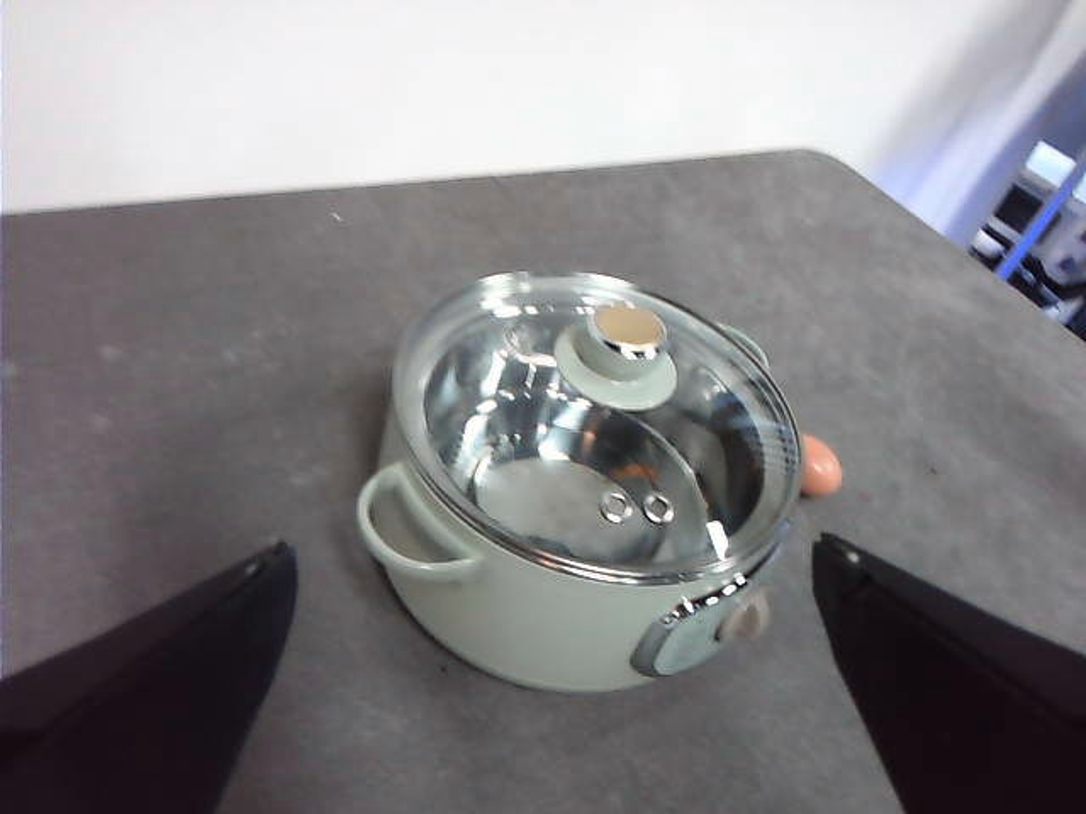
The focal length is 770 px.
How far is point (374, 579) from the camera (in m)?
0.49
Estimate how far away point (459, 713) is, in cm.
43.8
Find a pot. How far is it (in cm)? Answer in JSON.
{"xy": [511, 613], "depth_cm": 38.5}
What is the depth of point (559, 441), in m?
0.56
